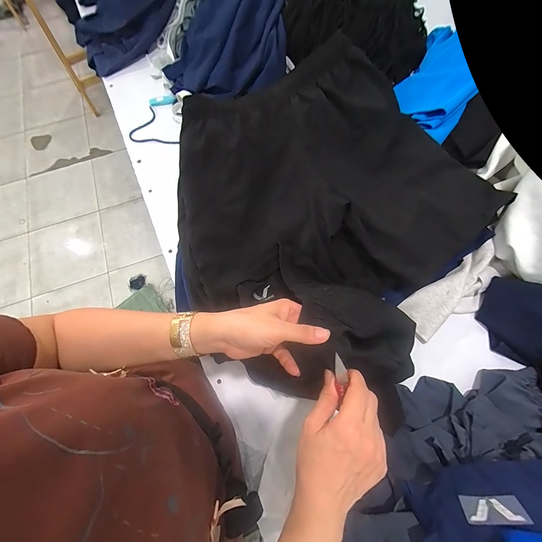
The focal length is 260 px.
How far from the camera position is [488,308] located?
0.471 m

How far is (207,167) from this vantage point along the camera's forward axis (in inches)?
17.73

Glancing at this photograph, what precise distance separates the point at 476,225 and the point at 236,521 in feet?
1.828

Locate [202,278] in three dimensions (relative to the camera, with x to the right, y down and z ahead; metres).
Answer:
(-0.124, 0.013, 0.462)

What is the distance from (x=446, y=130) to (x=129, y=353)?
0.687 m

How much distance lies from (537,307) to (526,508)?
0.320 m

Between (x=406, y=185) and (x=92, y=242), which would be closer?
(x=406, y=185)

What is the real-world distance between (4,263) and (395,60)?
6.225 feet

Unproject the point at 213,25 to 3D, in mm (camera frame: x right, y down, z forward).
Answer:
(-135, -575, 601)

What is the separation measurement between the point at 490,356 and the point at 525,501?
24.6cm

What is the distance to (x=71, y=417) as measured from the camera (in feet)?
0.553

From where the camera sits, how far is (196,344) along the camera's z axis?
276 mm

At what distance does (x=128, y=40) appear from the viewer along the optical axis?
2.444ft

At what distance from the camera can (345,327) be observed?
286 millimetres

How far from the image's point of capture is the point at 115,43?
0.738 meters

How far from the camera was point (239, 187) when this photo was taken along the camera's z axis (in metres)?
0.472

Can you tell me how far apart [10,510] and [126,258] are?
54.92 inches

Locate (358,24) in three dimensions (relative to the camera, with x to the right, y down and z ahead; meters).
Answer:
(0.179, -0.504, 0.525)

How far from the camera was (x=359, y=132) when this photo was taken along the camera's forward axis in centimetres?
48.8

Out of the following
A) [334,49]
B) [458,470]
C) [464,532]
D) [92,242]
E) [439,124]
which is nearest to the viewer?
[464,532]

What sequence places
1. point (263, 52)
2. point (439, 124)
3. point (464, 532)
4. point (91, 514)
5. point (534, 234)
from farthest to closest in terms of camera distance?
point (263, 52), point (439, 124), point (534, 234), point (464, 532), point (91, 514)

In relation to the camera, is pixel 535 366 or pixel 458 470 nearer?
pixel 458 470

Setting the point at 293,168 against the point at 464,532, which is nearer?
the point at 464,532
